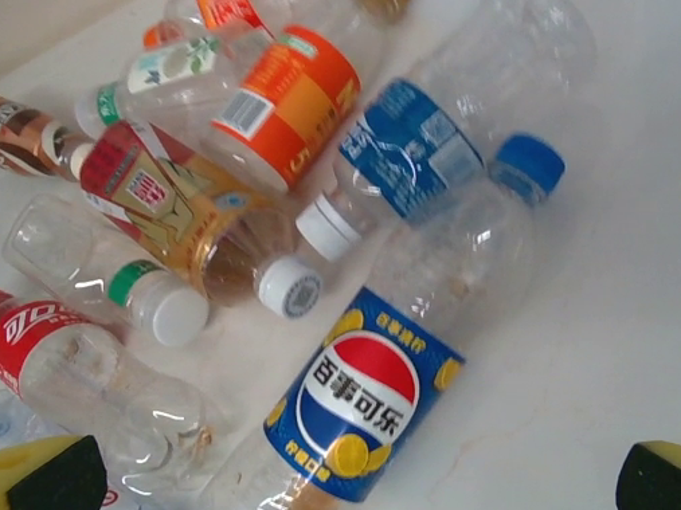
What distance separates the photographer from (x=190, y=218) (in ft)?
0.916

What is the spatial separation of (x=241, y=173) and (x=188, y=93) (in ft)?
0.249

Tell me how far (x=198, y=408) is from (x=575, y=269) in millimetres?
203

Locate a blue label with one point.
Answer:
[359, 412]

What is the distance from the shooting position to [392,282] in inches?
8.67

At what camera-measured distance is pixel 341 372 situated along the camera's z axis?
0.213 metres

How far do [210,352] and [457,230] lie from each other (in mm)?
179

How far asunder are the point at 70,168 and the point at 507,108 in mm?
335

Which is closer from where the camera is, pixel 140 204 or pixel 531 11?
pixel 531 11

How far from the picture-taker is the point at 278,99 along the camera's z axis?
0.289 m

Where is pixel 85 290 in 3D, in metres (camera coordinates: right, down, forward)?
(-0.156, 0.022, 0.324)

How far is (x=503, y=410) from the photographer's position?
23.5 cm

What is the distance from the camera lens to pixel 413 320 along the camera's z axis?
0.212 m

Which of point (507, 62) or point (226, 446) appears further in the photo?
point (226, 446)

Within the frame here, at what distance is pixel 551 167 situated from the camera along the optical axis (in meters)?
0.225

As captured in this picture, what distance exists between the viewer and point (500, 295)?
24.1cm

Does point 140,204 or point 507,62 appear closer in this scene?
point 507,62

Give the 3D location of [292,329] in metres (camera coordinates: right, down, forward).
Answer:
(-0.028, 0.043, 0.304)
